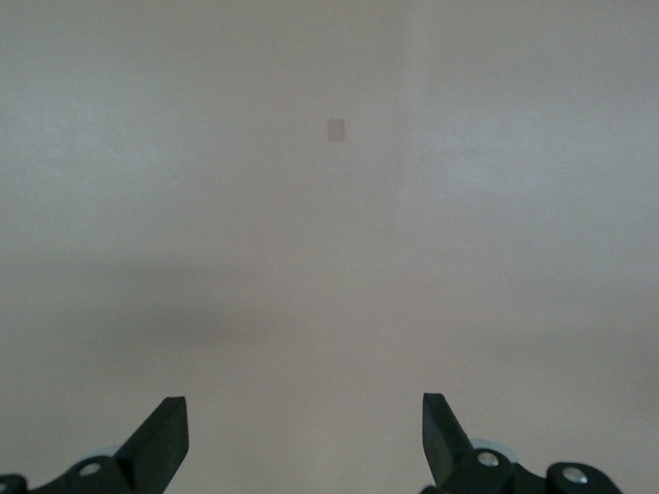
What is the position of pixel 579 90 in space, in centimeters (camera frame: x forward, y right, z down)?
(55.9, 34.8, -22.8)

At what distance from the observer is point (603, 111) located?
1.849 ft

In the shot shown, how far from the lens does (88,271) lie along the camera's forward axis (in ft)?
1.871

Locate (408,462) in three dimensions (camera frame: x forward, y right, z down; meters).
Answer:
(0.628, 0.120, 0.335)

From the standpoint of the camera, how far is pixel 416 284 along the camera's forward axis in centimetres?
58.9

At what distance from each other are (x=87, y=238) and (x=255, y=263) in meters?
0.242

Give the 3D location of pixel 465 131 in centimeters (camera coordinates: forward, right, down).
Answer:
(56.2, 18.8, -17.0)

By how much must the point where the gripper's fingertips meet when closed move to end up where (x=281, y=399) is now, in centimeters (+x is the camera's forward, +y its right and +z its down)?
(44.2, -6.8, 16.4)

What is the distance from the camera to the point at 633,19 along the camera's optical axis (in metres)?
0.548

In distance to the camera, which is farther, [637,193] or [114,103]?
[637,193]

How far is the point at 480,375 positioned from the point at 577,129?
0.388 m

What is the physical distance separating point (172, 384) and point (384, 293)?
34.6 cm

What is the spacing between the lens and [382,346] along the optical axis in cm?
60.0

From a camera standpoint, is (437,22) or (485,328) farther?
(485,328)

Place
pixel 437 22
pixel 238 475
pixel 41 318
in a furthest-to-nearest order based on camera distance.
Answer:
pixel 238 475, pixel 41 318, pixel 437 22

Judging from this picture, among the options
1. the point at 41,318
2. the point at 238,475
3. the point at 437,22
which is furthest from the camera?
the point at 238,475

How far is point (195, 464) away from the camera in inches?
24.28

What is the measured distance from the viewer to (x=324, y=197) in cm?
56.8

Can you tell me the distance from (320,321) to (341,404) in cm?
13.7

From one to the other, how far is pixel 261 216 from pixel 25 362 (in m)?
0.413

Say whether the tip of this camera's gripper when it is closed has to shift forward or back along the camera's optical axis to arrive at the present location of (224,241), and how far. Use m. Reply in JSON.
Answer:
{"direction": "forward", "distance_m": 0.407}

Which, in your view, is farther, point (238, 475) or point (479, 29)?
point (238, 475)

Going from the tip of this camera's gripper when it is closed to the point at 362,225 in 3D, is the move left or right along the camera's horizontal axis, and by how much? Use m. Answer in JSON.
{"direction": "right", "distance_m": 0.054}

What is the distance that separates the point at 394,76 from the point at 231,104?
0.229 meters

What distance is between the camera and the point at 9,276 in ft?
1.860

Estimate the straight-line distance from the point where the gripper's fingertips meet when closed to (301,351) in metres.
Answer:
0.443

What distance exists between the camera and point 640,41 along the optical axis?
1.812 feet
